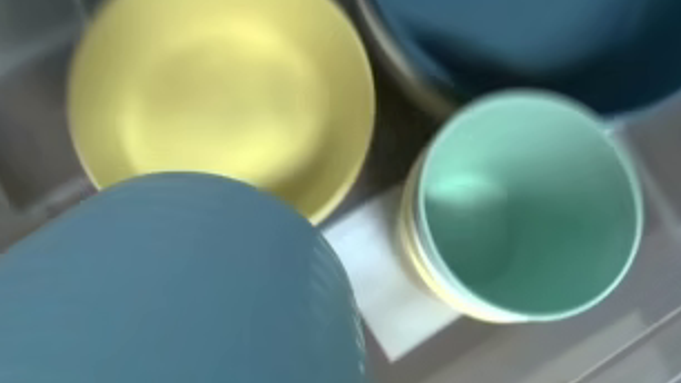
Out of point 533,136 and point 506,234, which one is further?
point 506,234

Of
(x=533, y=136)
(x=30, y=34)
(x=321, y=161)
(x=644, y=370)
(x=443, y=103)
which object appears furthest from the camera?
(x=30, y=34)

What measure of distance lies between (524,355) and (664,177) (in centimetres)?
12.2

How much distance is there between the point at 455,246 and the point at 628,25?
0.427 feet

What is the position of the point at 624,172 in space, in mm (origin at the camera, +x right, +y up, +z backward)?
(97, 6, -244)

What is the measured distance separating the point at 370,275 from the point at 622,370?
132 mm

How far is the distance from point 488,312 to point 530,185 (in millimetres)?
78

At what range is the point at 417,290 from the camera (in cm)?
35.1

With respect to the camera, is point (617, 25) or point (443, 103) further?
point (617, 25)

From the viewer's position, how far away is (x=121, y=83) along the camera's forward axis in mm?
310

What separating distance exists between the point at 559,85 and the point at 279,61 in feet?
0.43

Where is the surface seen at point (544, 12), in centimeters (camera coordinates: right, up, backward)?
(9.8, 8.5, -34.5)

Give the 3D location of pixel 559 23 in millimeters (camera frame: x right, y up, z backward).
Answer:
(105, 80, -344)

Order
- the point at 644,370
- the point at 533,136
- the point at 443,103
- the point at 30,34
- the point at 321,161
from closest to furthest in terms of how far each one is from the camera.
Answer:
the point at 644,370 → the point at 533,136 → the point at 443,103 → the point at 321,161 → the point at 30,34

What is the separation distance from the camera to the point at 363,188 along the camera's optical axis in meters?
0.36

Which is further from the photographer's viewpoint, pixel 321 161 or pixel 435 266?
pixel 321 161

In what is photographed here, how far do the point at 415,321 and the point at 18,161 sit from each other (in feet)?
0.66

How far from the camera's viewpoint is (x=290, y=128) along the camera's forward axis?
0.34 meters

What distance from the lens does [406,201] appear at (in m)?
0.27

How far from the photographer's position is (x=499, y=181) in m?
0.32

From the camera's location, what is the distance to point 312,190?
0.31 meters

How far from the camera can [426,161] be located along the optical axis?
24.1 centimetres

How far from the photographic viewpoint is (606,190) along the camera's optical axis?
0.26 metres
